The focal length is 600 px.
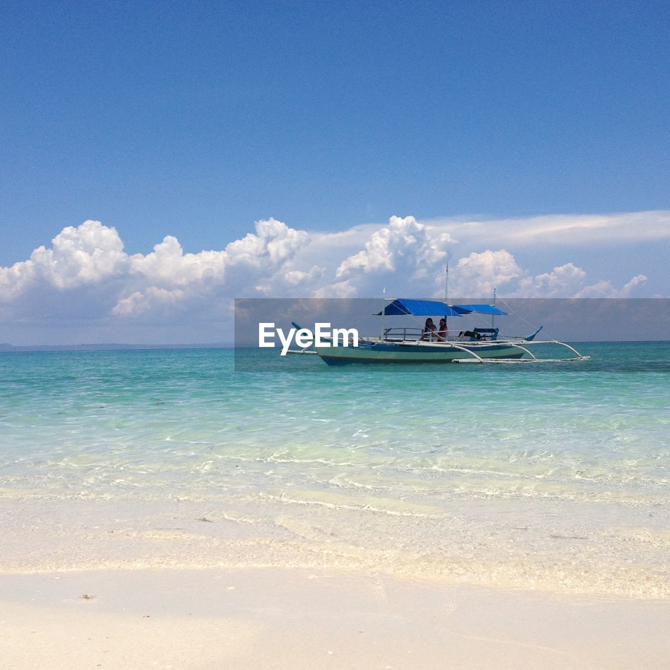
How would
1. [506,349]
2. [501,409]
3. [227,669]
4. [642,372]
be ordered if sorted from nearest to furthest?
[227,669], [501,409], [642,372], [506,349]

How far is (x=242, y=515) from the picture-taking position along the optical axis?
616 centimetres

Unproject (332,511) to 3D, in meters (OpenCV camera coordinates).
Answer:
(-0.03, 1.85, 6.27)

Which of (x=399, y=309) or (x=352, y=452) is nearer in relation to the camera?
(x=352, y=452)

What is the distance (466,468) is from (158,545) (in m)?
4.70

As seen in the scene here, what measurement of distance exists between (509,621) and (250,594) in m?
1.67

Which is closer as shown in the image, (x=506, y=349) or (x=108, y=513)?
(x=108, y=513)

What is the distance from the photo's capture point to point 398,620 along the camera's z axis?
3.62m

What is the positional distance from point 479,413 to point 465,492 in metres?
8.07

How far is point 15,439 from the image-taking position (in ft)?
38.1

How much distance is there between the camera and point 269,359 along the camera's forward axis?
238 ft

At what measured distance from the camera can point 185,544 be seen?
203 inches

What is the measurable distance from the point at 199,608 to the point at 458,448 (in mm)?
6778

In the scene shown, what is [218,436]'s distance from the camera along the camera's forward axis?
1152cm

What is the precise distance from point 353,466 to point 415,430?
385cm

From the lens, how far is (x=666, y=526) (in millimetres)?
5586

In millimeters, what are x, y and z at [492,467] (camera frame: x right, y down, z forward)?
(2224, 1868, 8477)

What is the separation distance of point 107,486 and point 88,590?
368 cm

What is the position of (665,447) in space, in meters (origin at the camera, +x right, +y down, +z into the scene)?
(5.43, 1.84, 9.84)

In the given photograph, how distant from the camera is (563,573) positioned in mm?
4371

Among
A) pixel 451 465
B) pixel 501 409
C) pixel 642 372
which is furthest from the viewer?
pixel 642 372

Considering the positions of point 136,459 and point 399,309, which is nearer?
point 136,459

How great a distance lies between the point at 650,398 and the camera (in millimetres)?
18047
